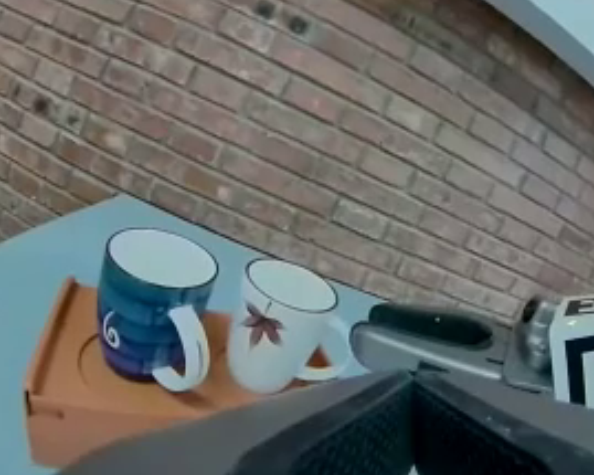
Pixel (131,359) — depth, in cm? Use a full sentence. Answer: In this image, the depth of pixel (131,359) is roughly 21.9 cm.
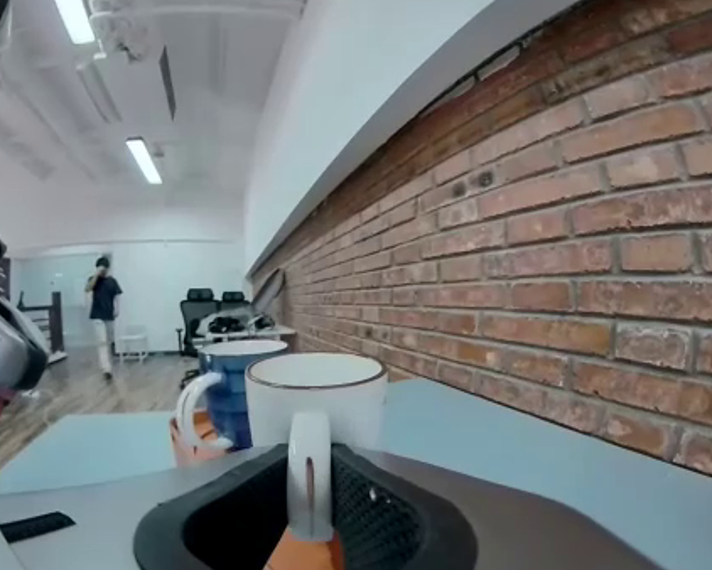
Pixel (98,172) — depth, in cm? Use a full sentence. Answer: In this image, the depth of pixel (98,172) is roughly 256.2 cm.
